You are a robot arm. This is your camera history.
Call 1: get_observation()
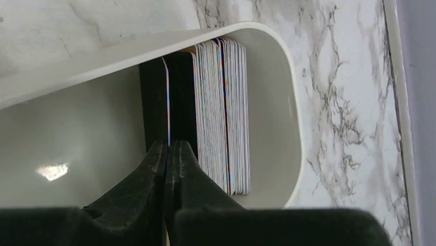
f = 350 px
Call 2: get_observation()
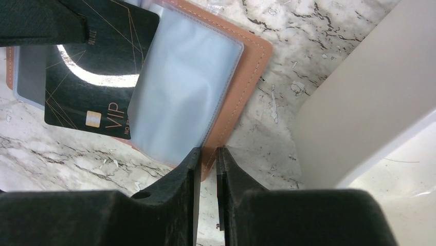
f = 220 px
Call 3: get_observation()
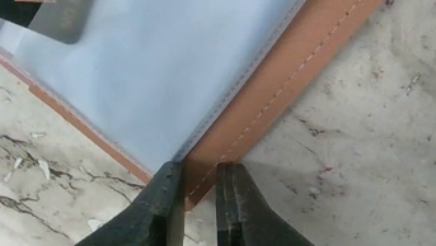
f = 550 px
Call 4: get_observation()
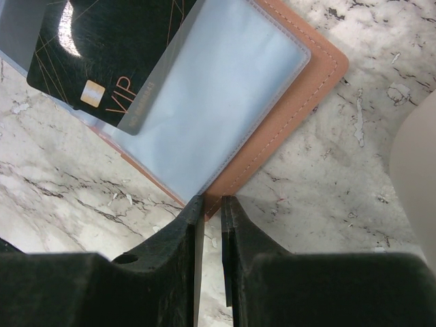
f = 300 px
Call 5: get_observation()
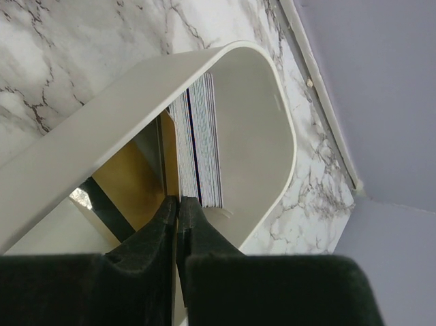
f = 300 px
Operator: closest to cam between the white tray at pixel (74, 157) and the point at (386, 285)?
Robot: the white tray at pixel (74, 157)
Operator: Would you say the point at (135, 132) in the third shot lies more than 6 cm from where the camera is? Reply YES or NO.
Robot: YES
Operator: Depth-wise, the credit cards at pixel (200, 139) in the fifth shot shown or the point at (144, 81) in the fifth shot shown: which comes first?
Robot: the point at (144, 81) in the fifth shot shown
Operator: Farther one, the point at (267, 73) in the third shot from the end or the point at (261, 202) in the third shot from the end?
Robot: the point at (267, 73) in the third shot from the end
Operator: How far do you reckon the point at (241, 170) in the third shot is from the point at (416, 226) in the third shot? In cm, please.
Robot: around 4.8 cm
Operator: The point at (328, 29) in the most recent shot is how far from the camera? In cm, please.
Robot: around 30.4 cm
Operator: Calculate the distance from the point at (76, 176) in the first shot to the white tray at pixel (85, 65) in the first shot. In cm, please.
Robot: around 7.0 cm
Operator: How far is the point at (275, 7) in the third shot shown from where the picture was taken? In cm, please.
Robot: around 12.3 cm
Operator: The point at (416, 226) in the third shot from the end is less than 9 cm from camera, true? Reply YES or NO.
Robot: NO
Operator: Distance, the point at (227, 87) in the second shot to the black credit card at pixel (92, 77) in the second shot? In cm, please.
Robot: around 8.1 cm
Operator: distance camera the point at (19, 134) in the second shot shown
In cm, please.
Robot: around 18.1 cm
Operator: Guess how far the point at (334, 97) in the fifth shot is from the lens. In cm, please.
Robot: around 38.4 cm
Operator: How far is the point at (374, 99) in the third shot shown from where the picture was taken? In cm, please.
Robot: around 13.3 cm
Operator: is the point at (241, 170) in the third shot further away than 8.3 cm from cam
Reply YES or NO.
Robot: YES
